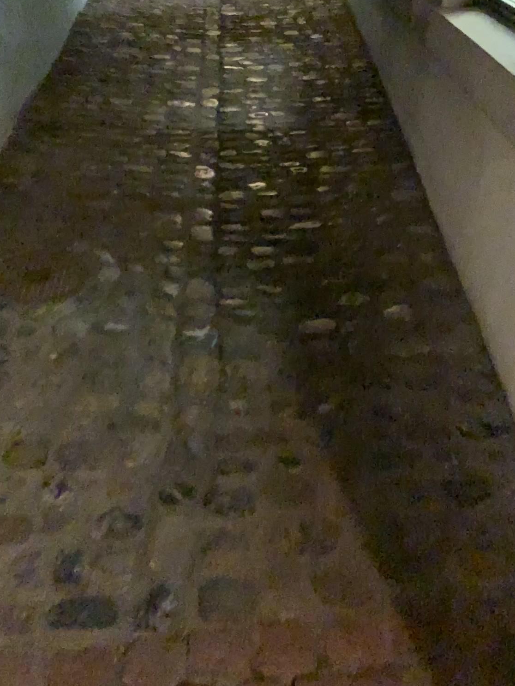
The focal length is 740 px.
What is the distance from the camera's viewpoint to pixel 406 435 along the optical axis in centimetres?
169

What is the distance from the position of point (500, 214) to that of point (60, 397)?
114 cm

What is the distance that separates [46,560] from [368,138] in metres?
2.23

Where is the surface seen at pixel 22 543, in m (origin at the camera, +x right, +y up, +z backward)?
(-0.45, -0.39, -1.44)

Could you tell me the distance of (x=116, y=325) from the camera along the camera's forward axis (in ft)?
6.59

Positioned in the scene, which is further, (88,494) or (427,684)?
(88,494)

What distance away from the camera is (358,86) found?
355 cm

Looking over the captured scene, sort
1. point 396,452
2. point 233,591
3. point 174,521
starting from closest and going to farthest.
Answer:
1. point 233,591
2. point 174,521
3. point 396,452

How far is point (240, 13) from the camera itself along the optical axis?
4734 millimetres

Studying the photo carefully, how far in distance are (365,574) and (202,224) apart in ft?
4.61

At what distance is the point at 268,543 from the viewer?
1.47 meters

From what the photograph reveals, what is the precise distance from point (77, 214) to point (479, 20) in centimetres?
142

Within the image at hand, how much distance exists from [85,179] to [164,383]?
3.85ft

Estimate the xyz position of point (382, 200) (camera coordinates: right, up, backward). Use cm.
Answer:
(44, 51, -261)

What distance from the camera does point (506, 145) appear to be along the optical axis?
170 centimetres

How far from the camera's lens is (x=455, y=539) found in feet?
4.82

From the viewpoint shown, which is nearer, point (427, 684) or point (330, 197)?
point (427, 684)

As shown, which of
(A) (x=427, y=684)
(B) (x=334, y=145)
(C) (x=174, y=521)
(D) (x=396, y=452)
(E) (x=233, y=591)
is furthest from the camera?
(B) (x=334, y=145)

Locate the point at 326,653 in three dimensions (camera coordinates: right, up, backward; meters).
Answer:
(0.12, -0.53, -1.29)

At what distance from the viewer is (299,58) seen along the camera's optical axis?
3935 millimetres

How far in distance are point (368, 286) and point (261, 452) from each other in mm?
721

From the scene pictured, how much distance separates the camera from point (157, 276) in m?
2.21

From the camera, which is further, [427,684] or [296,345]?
[296,345]
